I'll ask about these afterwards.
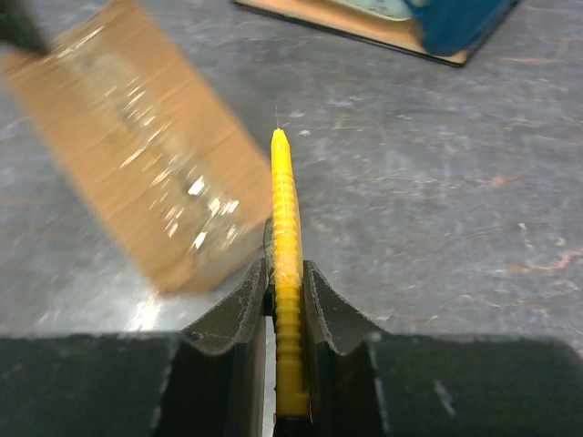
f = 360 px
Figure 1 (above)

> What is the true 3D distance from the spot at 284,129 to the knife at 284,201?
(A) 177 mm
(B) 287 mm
B
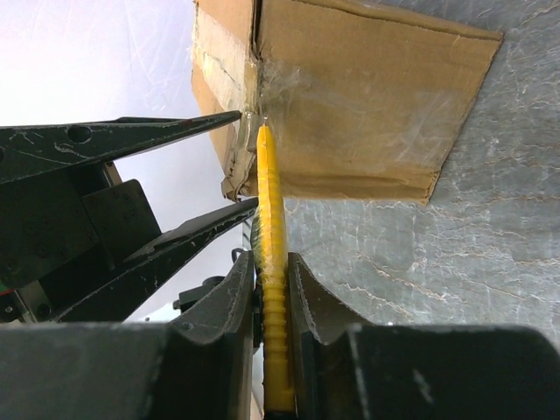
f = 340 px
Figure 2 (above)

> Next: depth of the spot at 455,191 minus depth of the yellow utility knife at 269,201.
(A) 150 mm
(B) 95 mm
B
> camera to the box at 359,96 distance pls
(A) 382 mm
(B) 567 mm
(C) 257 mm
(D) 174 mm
D
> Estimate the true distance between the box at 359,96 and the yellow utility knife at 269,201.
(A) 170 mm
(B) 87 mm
B
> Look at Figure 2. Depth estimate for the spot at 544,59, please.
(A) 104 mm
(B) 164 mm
B
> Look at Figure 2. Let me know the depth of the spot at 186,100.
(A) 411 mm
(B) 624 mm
B
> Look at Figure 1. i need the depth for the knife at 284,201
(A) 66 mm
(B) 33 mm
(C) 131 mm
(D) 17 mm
C
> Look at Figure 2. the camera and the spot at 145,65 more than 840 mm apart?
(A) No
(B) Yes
A
